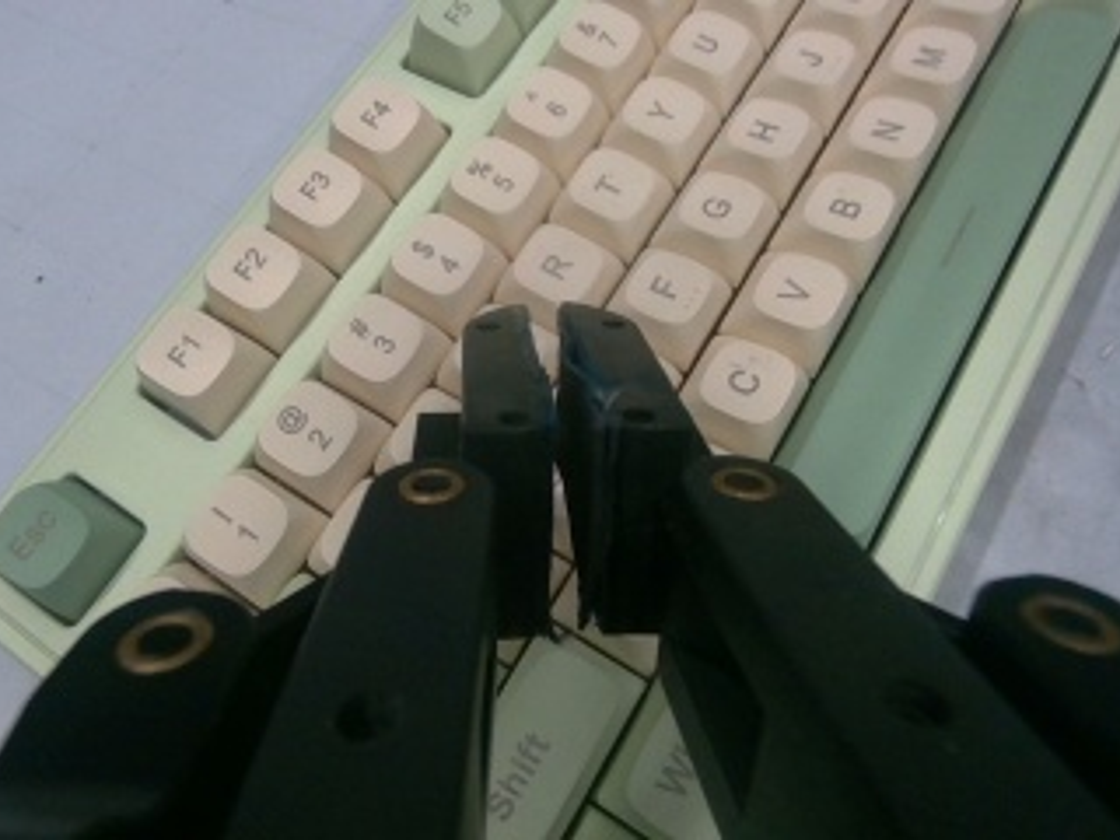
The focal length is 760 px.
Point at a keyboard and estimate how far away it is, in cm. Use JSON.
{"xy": [810, 180], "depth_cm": 13.7}
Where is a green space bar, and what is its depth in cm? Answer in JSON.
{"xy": [876, 393], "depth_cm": 11.8}
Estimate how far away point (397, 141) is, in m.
0.14
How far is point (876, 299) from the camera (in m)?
0.12
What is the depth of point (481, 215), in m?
0.14
